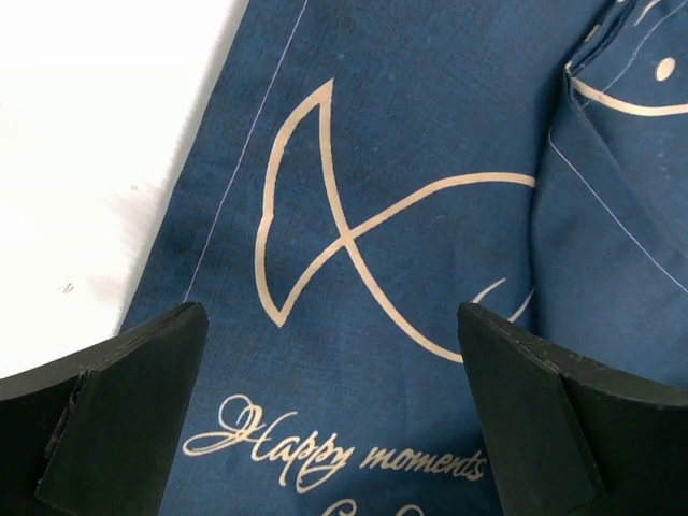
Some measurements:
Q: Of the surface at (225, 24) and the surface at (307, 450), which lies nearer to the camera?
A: It looks like the surface at (225, 24) is nearer.
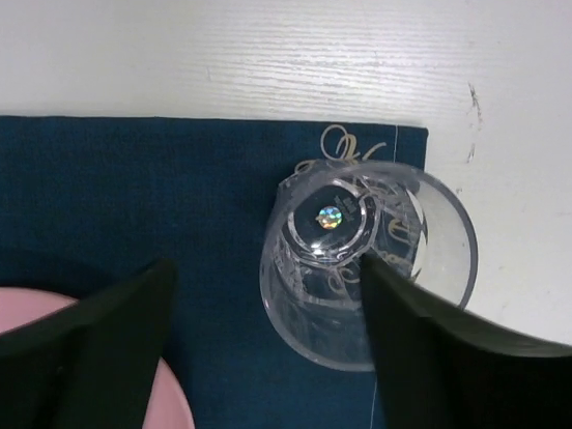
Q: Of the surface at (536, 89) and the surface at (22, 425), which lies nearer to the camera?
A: It looks like the surface at (22, 425) is nearer.
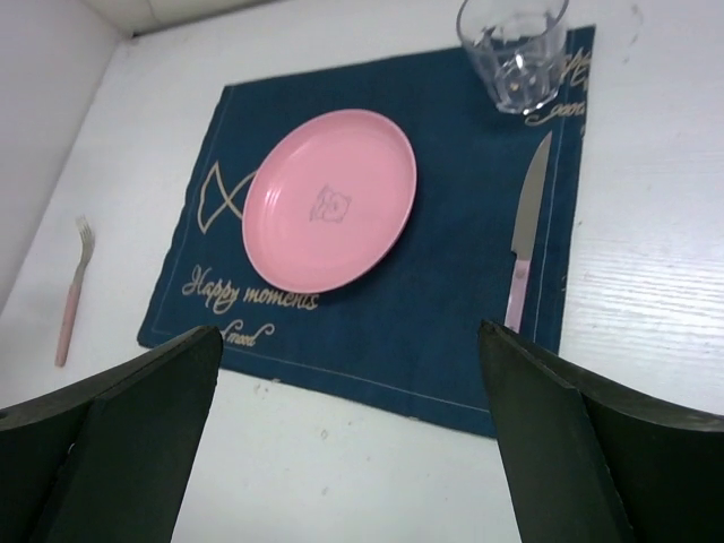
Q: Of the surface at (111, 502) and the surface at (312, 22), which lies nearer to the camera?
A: It looks like the surface at (111, 502) is nearer.
